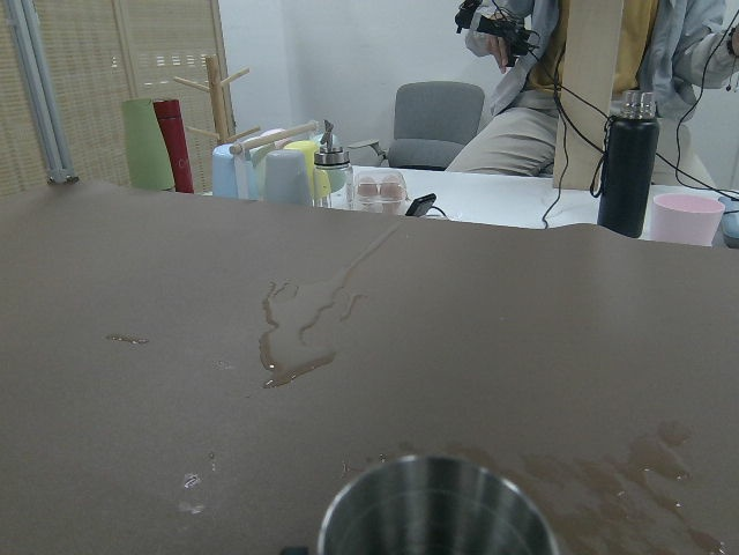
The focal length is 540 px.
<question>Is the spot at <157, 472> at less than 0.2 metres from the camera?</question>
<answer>No.</answer>
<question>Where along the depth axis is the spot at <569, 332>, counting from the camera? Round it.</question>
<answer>0.41 metres.</answer>
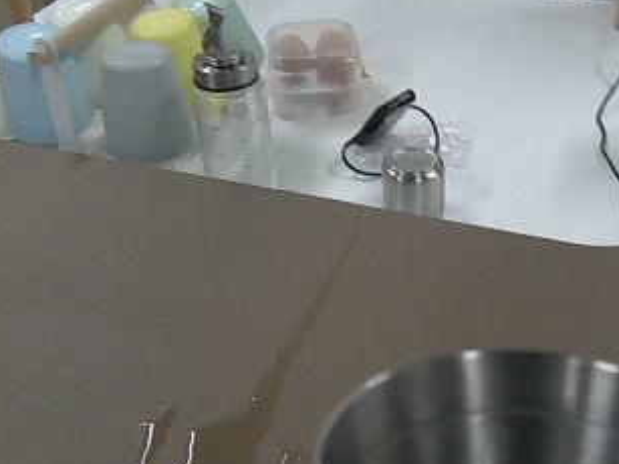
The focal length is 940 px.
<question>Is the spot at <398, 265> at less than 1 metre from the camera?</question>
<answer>Yes.</answer>
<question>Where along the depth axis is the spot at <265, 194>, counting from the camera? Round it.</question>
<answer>0.71 metres.</answer>
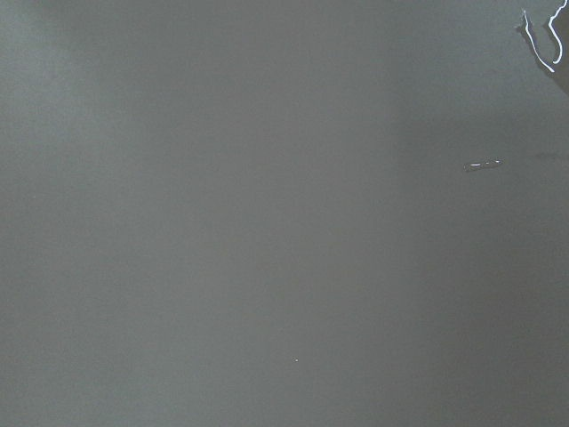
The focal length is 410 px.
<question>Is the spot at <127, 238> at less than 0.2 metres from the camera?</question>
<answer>No.</answer>
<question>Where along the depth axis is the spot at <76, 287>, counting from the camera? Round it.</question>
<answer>0.37 metres.</answer>
